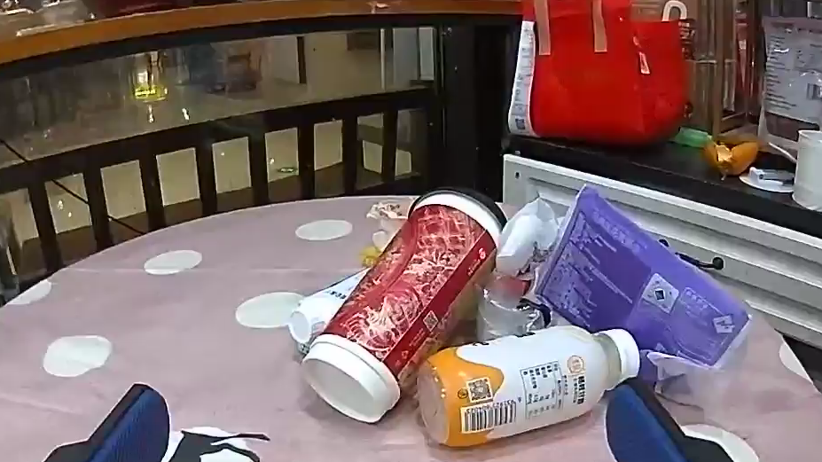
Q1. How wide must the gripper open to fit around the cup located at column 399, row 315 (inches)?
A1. 2.5 inches, roughly.

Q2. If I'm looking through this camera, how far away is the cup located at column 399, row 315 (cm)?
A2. Somewhere near 33.2 centimetres.

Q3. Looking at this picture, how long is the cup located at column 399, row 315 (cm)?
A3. It comes to about 17.9 centimetres.

